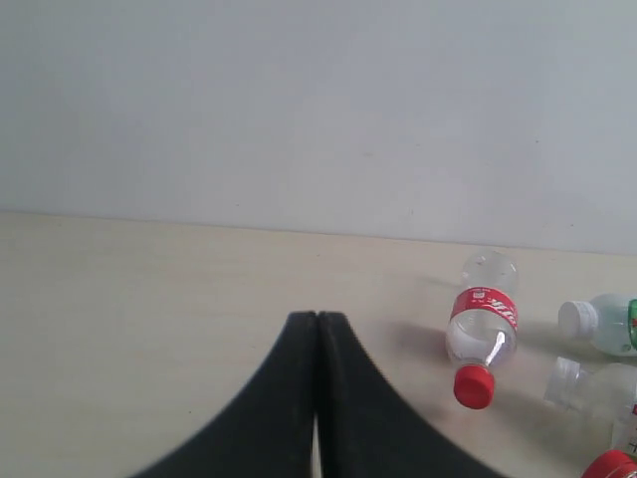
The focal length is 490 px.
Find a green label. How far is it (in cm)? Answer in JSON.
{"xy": [633, 303], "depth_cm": 48.9}
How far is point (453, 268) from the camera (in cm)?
66.2
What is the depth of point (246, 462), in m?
0.061
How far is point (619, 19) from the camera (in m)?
0.613
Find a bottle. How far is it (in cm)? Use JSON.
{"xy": [604, 321], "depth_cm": 49.1}
